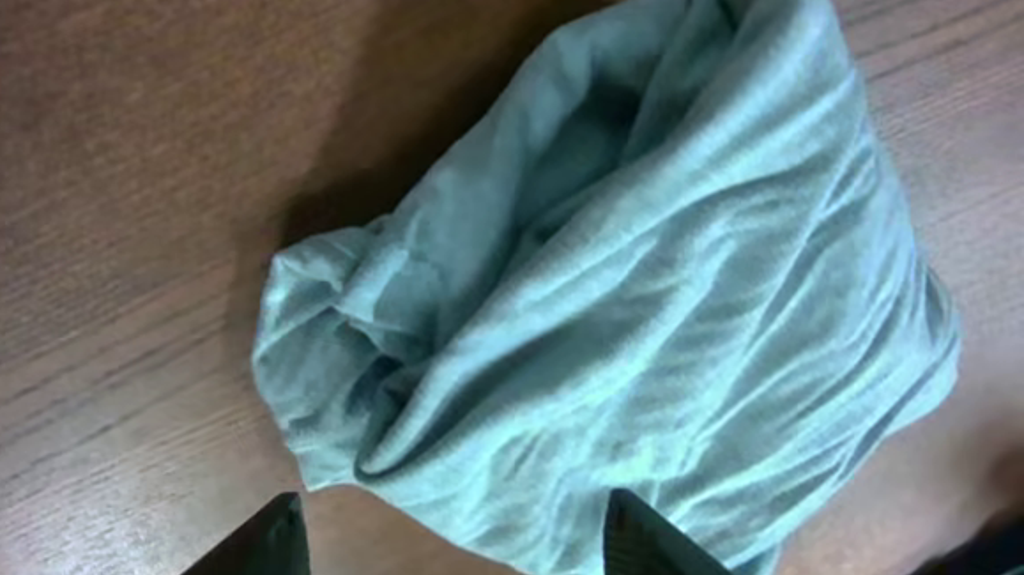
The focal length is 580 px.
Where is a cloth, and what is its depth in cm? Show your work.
Position in the image: (637, 310)
Endpoints: (407, 510), (875, 135)
Apparent size = √((875 − 407)² + (510 − 135)²) = 600 px
Real size ≈ 16.5 cm
Depth = focal length × real size ÷ apparent size = 580 × 16.5 ÷ 600 = 15.9 cm
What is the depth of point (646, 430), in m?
0.164
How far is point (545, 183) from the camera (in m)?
0.154
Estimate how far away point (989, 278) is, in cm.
25.6
